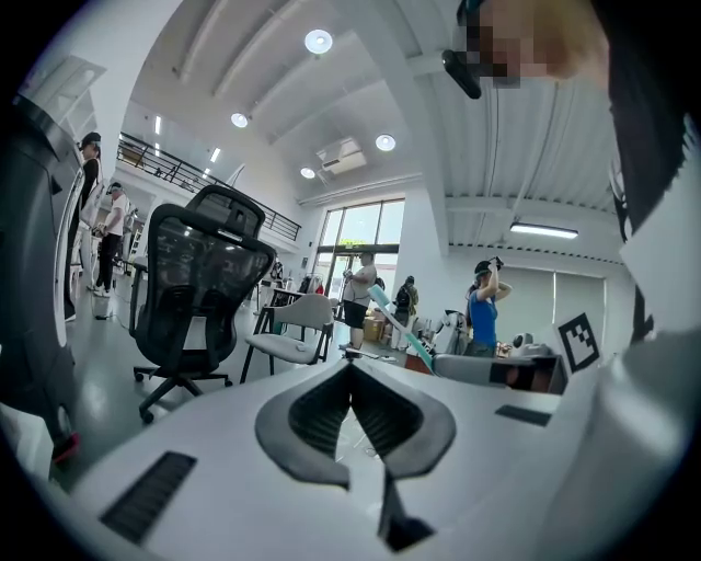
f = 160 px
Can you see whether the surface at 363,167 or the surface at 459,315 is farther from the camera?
surface at 363,167
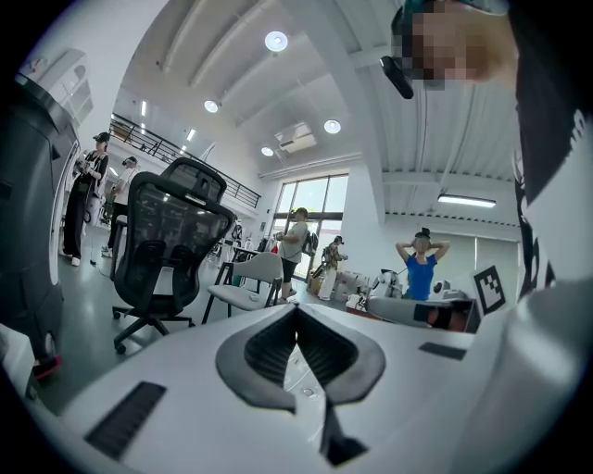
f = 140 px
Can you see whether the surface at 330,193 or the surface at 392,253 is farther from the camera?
surface at 330,193
